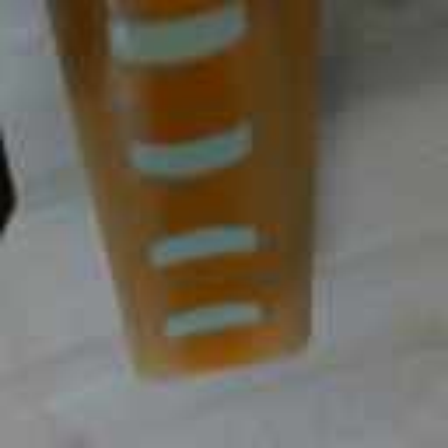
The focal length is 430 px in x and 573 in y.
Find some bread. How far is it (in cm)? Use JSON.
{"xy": [194, 183], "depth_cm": 7.6}
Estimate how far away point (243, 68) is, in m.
0.069
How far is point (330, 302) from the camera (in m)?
0.129
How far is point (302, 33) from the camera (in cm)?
7.2
